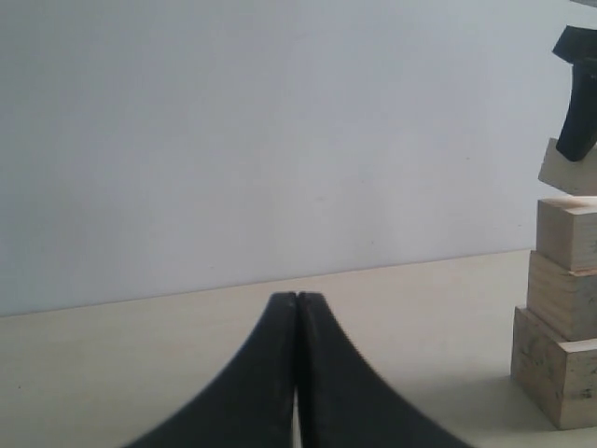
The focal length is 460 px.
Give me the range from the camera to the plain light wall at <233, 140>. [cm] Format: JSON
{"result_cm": 66.3}
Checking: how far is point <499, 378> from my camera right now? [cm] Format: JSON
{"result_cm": 47.3}
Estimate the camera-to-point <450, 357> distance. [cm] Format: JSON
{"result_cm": 51.3}
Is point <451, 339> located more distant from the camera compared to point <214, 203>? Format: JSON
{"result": false}
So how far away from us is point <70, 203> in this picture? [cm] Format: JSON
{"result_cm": 65.9}
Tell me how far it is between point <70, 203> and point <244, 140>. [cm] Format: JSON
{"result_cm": 26.3}
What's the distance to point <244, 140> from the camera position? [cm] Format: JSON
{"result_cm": 66.5}
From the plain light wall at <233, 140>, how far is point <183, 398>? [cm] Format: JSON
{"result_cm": 34.6}
